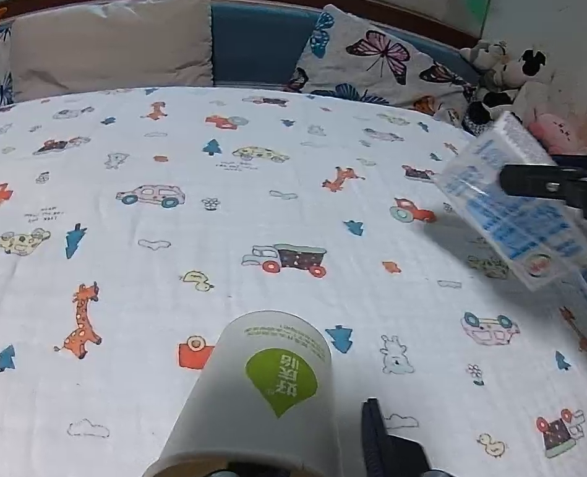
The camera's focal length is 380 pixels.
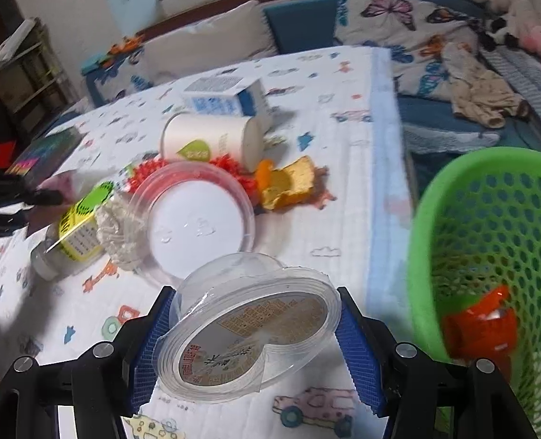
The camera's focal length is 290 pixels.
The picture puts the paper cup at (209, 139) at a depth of 24.9 centimeters.
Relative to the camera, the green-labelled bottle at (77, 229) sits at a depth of 23.0 centimeters.
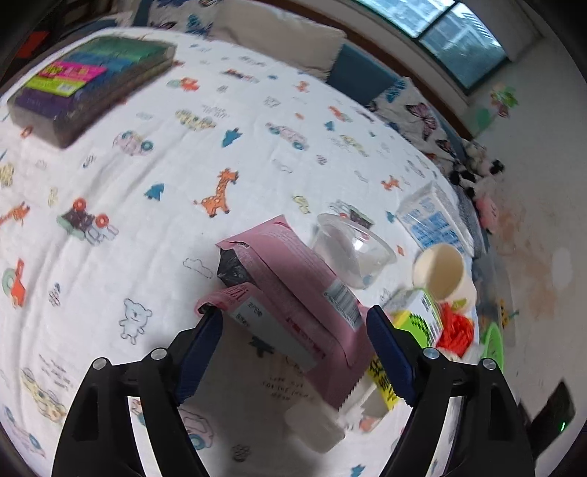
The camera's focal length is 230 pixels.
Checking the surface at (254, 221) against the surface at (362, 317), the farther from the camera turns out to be the surface at (254, 221).
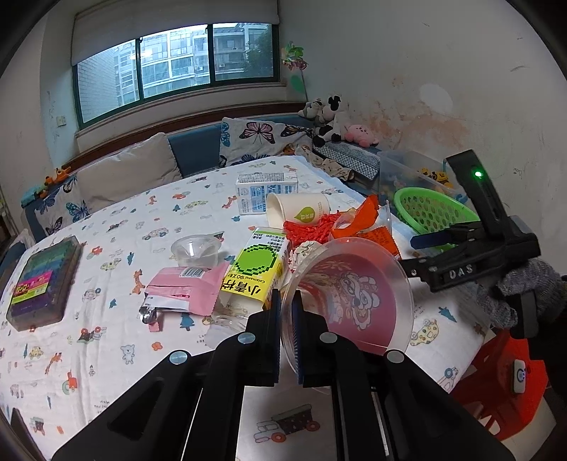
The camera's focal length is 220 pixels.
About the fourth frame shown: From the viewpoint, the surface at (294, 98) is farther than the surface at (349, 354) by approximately 169.3 centimeters.
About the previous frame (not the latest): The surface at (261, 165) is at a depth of 20.2 centimeters.
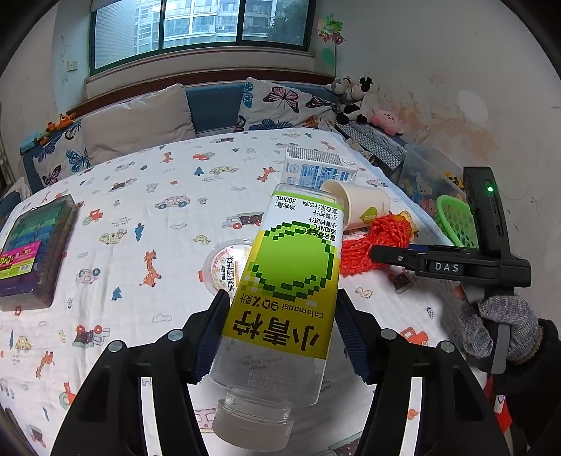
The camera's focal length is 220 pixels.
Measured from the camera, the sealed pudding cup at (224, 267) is 19.9 centimeters away.
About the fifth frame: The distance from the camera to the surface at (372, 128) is 106.4 centimeters.
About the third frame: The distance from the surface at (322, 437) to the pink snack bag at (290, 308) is 8.4 centimeters.
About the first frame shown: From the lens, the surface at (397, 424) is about 17.4 centimeters away.
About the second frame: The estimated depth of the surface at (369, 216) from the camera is 20.9 centimeters.
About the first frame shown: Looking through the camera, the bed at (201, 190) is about 29.4 centimeters away.
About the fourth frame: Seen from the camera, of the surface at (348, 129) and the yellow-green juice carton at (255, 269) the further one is the surface at (348, 129).
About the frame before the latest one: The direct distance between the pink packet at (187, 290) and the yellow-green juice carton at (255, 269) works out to 7.5 centimeters.
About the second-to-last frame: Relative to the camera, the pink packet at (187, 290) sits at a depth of 20.3 centimeters.
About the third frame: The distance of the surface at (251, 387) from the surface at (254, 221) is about 12.3 centimeters.
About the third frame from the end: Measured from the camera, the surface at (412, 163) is 39.0 centimeters away.
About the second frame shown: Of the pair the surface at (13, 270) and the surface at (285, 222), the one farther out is the surface at (13, 270).
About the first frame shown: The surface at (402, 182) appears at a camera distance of 37.0 centimeters.
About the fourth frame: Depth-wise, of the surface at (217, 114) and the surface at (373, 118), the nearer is the surface at (373, 118).
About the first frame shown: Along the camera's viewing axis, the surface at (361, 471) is 15.2 centimeters out.
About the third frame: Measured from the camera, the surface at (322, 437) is 9.9 centimeters away.
